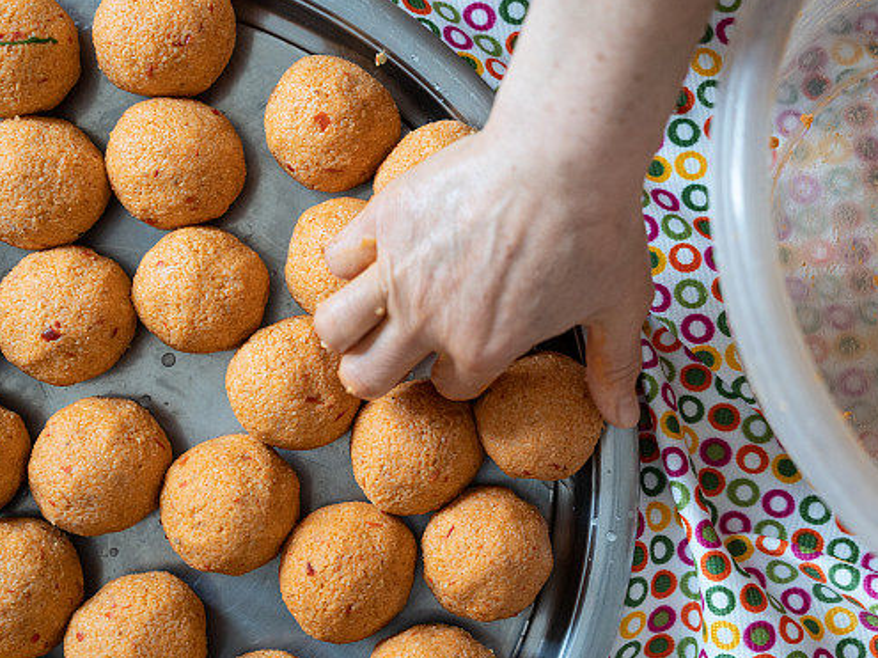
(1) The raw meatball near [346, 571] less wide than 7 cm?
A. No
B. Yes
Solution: B. Yes
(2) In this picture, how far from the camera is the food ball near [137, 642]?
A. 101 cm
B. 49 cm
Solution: B. 49 cm
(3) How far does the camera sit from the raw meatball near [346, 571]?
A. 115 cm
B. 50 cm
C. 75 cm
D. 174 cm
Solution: B. 50 cm
